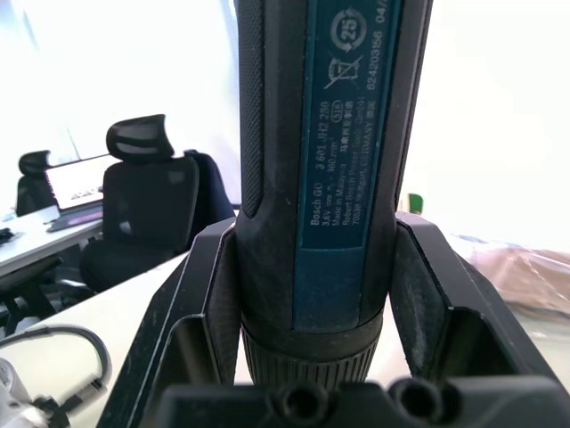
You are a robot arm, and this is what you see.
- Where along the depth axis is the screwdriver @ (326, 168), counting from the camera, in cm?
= 6.3
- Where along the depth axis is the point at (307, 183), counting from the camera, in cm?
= 6.4
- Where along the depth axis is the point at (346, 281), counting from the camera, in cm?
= 7.4
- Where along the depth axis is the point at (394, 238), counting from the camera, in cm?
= 7.7
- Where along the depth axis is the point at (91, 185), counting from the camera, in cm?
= 152.1
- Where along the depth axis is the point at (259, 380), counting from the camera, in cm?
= 9.1
